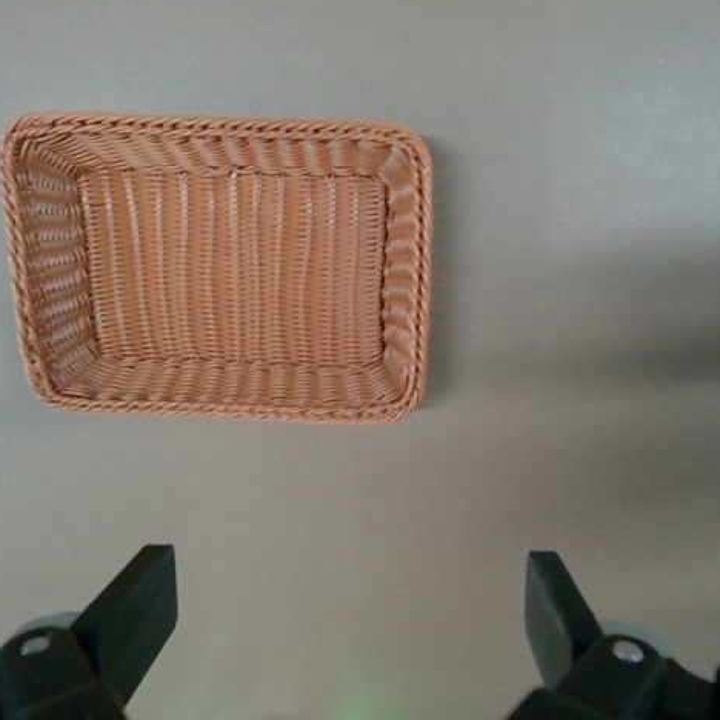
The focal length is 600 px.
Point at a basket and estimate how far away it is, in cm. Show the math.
Position in the image: (216, 266)
Edge pixels: (10, 260), (428, 275)
Size in the image = sqrt((428 - 10)**2 + (275 - 260)**2) = 418 px
Physical size ~ 34.7 cm
Distance from the camera = focal length * physical size / size in the image = 600 * 34.7 / 418 = 49.8 cm
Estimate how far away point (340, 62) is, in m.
0.509
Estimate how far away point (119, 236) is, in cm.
54.0
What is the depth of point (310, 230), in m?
0.537
